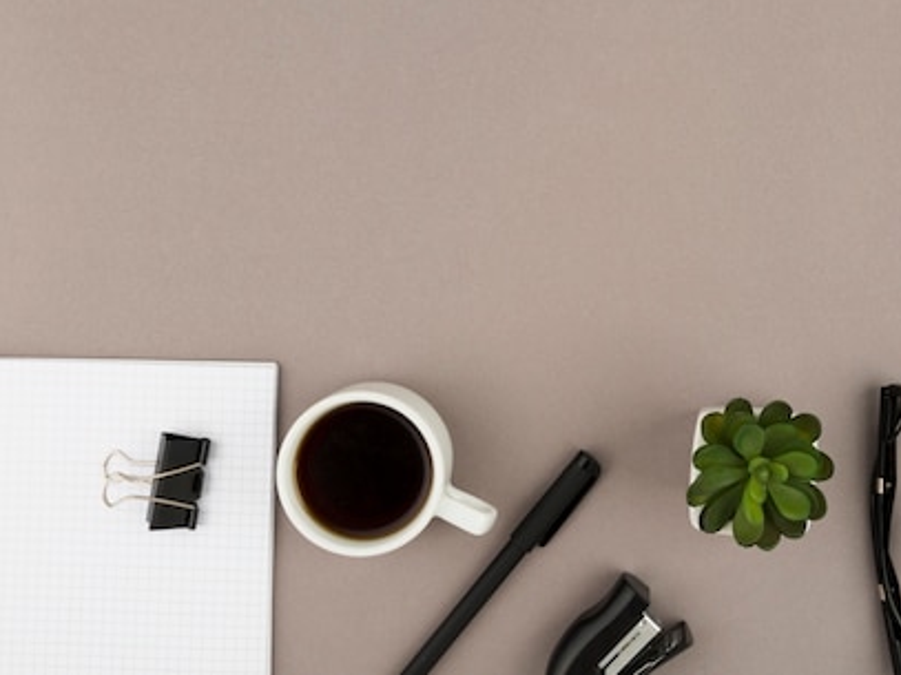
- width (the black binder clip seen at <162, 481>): 3.9 centimetres.
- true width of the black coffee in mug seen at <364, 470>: 5.6 centimetres.
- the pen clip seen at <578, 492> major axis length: 4.3 centimetres.
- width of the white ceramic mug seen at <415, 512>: 7.0 centimetres.
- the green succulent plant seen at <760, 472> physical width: 5.7 centimetres.
